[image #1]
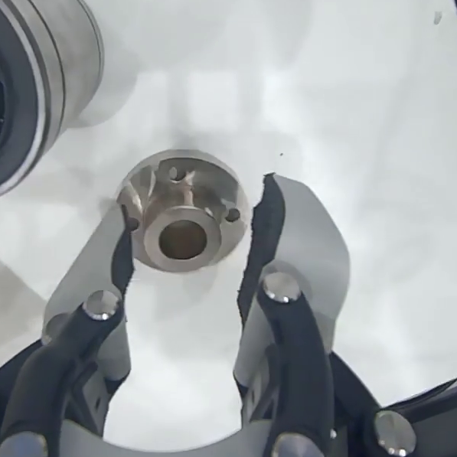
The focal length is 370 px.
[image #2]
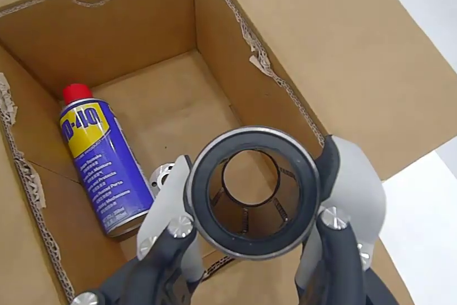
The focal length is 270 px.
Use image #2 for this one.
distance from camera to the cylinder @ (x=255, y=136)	102 millimetres
